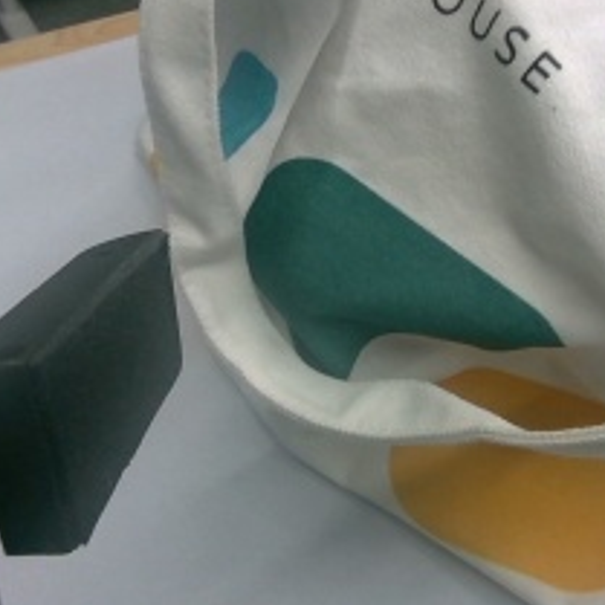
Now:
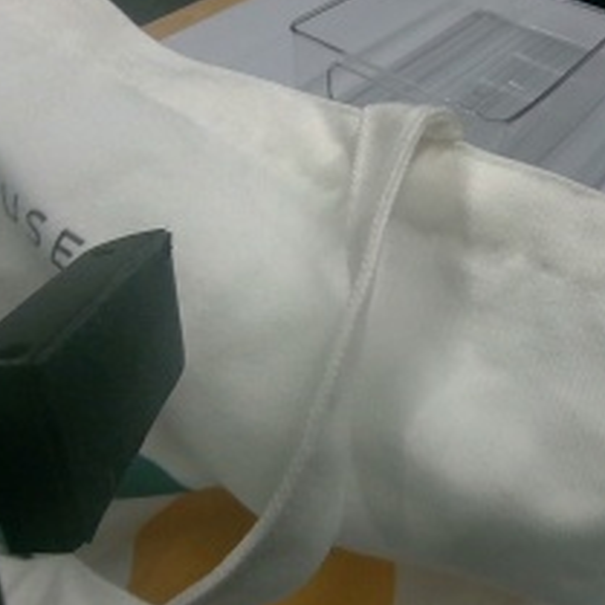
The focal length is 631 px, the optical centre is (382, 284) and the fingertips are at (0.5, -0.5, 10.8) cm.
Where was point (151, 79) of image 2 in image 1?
out of view
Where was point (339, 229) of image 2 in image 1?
out of view
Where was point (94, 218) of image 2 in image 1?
[569, 47]
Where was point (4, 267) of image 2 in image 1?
[443, 85]
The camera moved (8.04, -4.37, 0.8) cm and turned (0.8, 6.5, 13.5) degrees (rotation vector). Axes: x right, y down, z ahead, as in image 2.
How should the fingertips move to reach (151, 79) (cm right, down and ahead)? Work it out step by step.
Same point in image 1: out of view, so can't triangulate
Depth ≈ 17.4 cm
Right of the camera = (x - centre x) · depth / focal length = (151 - 382) · 17.4 / 631 = -6.4 cm
Down from the camera = (y - centre y) · depth / focal length = (79 - 284) · 17.4 / 631 = -5.7 cm
Offset = (right, down, depth) - fingertips = (-6.4, -5.7, 17.4) - (0.5, -0.5, 10.8) = (-6.9, -5.2, 6.6) cm
Between the fingers? no
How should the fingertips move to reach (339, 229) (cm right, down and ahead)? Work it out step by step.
Same point in image 1: out of view, so can't triangulate
Depth ≈ 15.9 cm
Right of the camera = (x - centre x) · depth / focal length = (339 - 382) · 15.9 / 631 = -1.1 cm
Down from the camera = (y - centre y) · depth / focal length = (229 - 284) · 15.9 / 631 = -1.4 cm
Offset = (right, down, depth) - fingertips = (-1.1, -1.4, 15.9) - (0.5, -0.5, 10.8) = (-1.6, -0.9, 5.1) cm
Between the fingers? no
